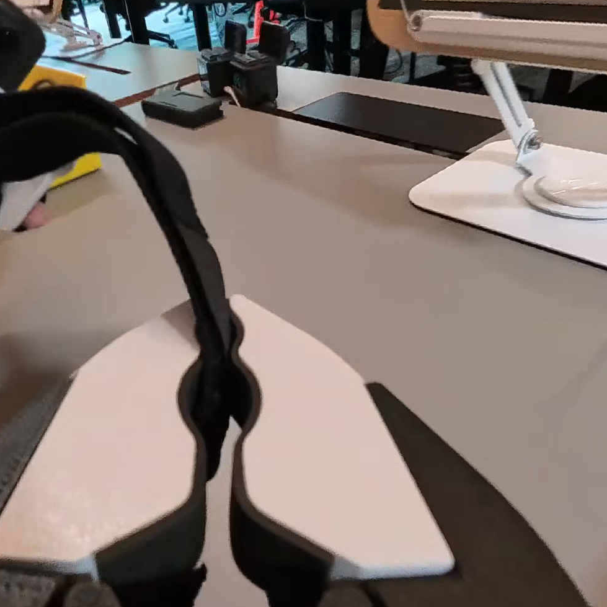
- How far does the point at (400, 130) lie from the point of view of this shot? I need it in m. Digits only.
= 0.606
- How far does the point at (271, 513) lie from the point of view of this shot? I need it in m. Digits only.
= 0.070
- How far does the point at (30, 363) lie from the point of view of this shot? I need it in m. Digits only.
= 0.315
